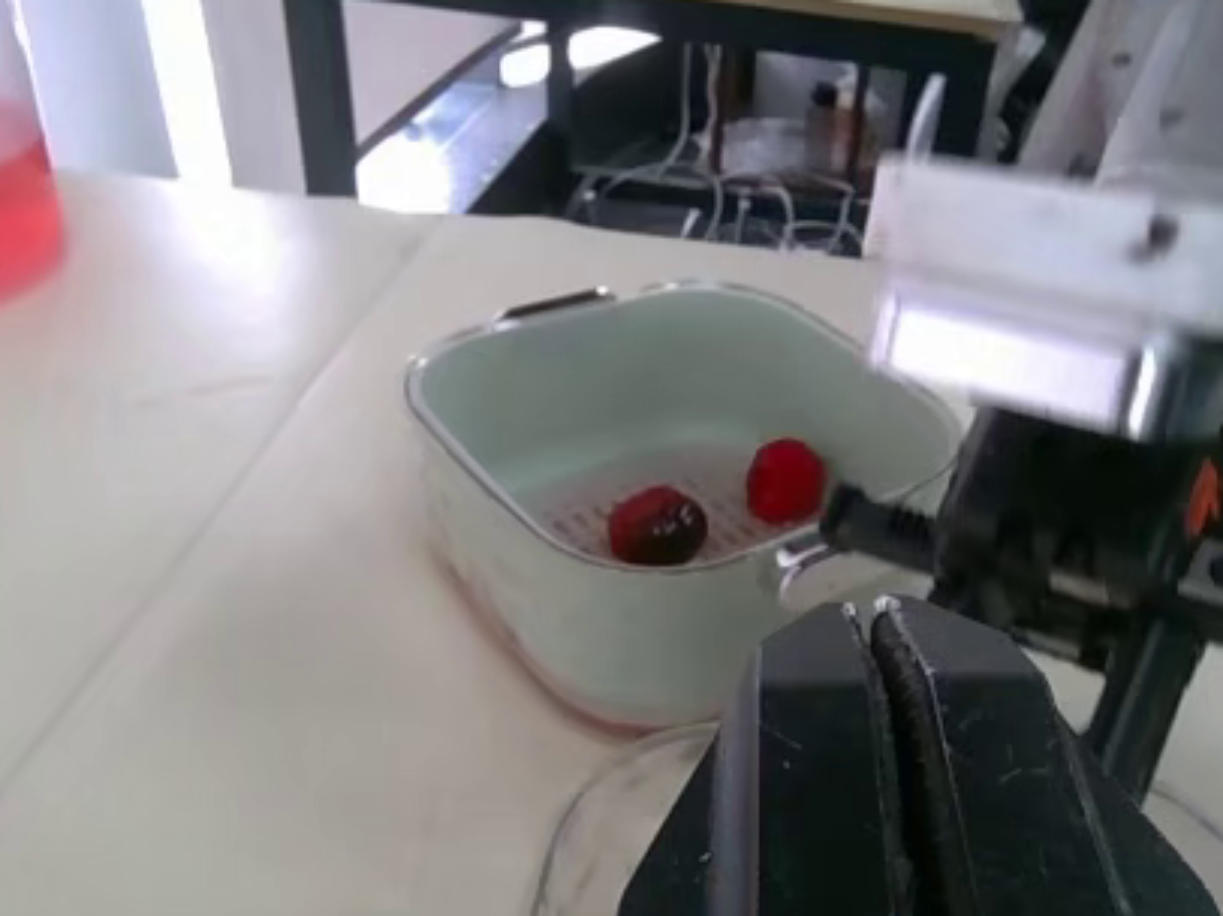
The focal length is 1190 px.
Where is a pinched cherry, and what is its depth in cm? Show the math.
Location: (658, 528)
Opposite edges: (609, 525), (706, 525)
Size in the image = 706 - 609 = 97 px
Real size: about 3.2 cm
Depth = focal length * real size / size in the image = 1190 * 3.2 / 97 = 39.3 cm
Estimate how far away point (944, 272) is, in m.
0.163
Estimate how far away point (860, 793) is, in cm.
6.6
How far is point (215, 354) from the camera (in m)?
0.521
